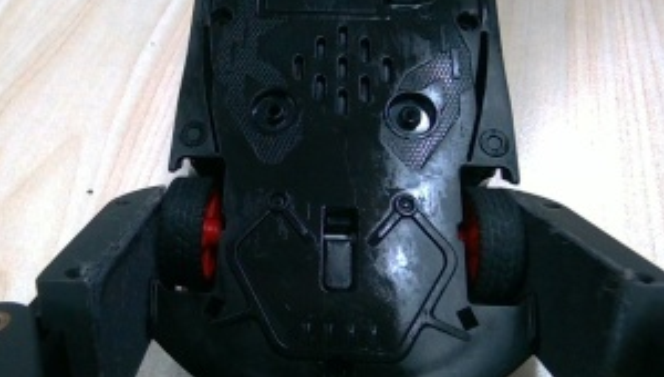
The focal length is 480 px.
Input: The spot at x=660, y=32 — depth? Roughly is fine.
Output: It's roughly 14 centimeters from the lens.
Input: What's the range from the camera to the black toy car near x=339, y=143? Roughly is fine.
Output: About 8 centimeters from the camera.
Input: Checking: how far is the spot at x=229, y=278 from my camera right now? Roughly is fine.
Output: About 8 centimeters.
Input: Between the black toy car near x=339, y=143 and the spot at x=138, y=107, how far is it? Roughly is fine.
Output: Straight line: 8 centimeters.
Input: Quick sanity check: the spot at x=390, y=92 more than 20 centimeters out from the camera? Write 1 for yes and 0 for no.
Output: 0
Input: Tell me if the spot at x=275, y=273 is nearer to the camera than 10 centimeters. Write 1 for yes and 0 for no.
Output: 1
